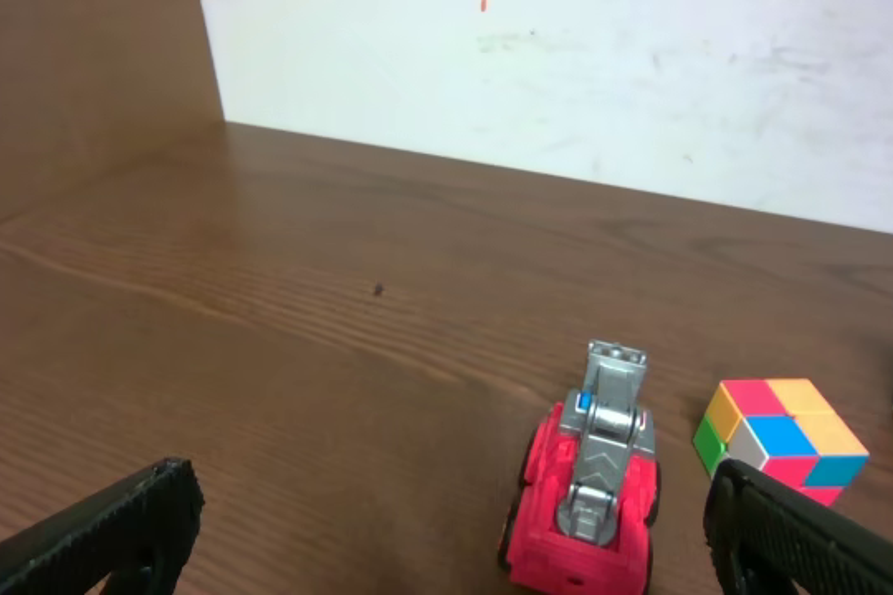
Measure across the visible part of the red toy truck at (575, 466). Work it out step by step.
Real size ~ 5.8 cm
Edges: (525, 461), (658, 476)
Size in pixels = sqrt((658 - 525)**2 + (476 - 461)**2) = 134 px
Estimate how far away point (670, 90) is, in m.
0.523
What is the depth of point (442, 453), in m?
0.298
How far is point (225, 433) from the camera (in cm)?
30.3
